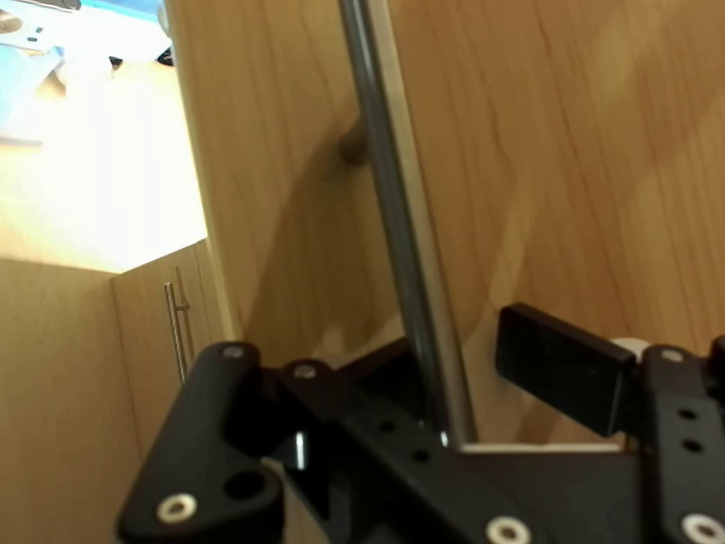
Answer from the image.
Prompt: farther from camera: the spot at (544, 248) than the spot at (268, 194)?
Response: Yes.

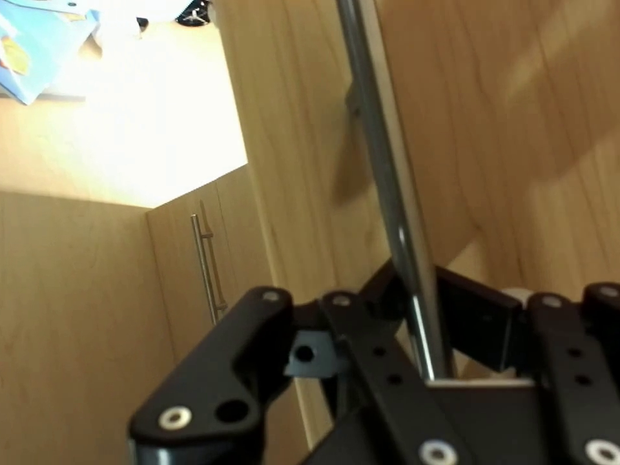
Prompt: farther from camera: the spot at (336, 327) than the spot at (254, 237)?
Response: No.

